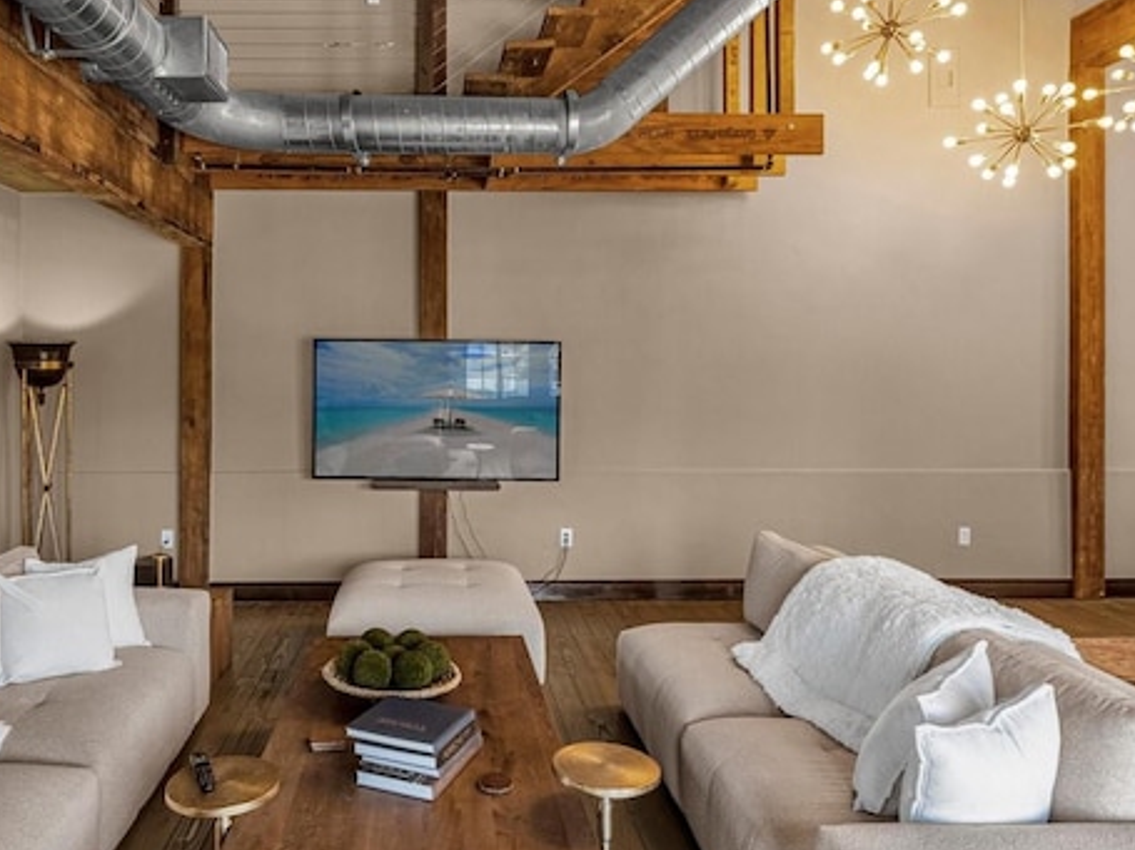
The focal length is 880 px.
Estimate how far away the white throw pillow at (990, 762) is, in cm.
175.2
